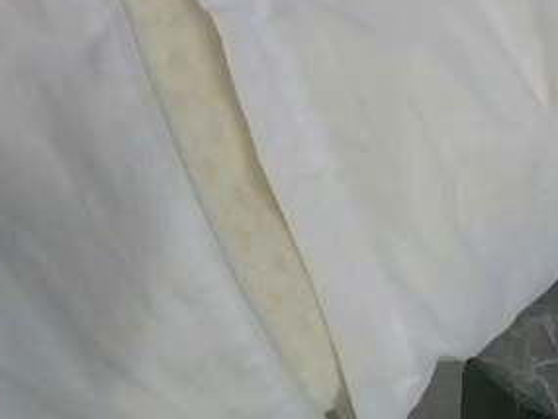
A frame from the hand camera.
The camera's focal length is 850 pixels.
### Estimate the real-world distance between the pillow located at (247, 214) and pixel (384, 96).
Roughly 72 mm

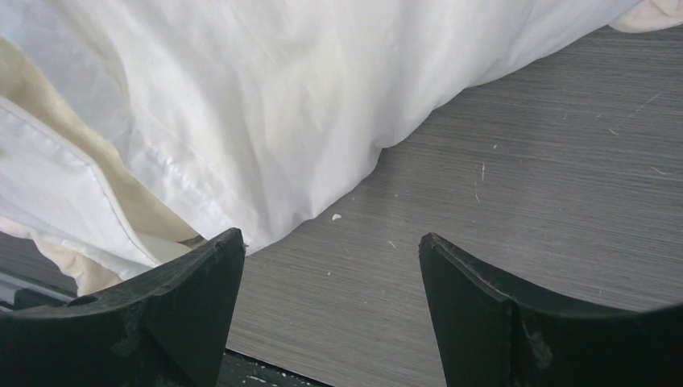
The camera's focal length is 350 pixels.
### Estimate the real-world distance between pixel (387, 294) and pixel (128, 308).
Roughly 324 mm

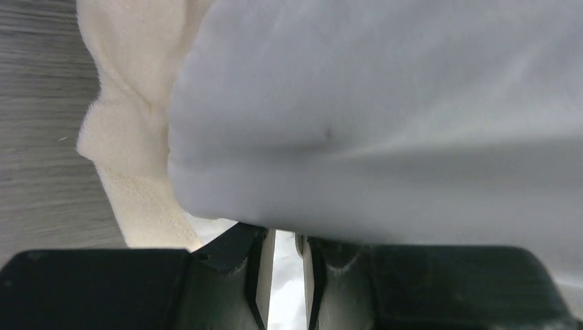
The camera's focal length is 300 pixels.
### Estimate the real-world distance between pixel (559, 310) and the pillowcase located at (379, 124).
Roughly 117 mm

